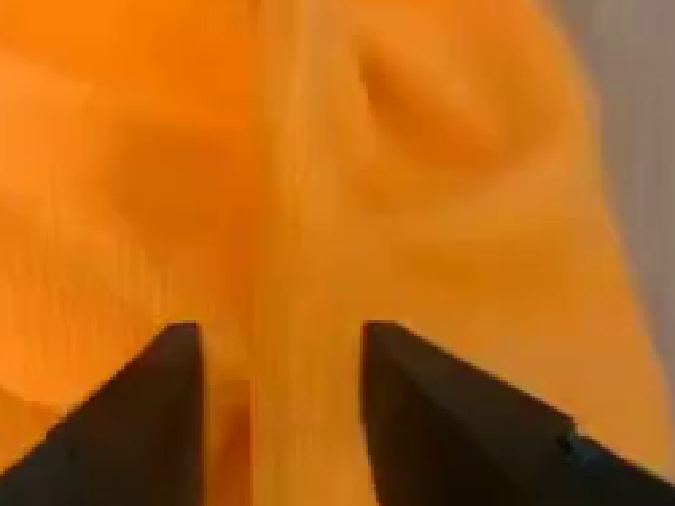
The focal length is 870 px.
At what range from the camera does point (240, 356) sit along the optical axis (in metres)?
0.144

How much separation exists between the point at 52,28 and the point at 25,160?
3.0 cm

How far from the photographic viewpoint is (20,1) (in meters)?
0.160

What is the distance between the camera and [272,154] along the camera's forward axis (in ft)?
0.492

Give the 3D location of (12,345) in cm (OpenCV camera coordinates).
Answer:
(-5.8, 1.7, 14.9)

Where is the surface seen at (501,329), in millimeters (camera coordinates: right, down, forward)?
(28, 14, 163)

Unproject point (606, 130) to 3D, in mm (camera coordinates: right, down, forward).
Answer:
(59, -28, 206)

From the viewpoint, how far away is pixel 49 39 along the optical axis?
0.519 ft

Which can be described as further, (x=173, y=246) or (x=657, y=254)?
(x=657, y=254)

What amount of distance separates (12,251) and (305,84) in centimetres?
5.9

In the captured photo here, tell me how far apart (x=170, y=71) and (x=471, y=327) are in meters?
0.071

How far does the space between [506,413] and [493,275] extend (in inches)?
3.29

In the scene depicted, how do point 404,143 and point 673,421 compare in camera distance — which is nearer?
point 404,143

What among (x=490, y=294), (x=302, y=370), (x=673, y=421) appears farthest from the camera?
(x=673, y=421)

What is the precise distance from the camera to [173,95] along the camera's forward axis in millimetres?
157

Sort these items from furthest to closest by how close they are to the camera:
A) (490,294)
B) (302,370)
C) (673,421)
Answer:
(673,421)
(490,294)
(302,370)

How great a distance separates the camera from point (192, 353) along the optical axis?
0.094m

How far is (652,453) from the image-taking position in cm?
17.9

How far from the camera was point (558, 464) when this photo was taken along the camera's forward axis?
0.073 metres

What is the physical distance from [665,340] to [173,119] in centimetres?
11.4

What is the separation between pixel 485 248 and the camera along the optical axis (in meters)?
0.165

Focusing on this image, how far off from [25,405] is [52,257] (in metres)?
0.031

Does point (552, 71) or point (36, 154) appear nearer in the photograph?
point (36, 154)
